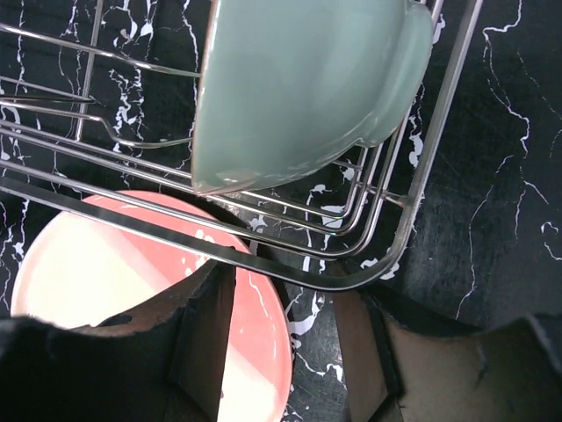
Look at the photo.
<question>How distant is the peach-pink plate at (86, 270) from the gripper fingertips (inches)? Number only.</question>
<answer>6.6</answer>
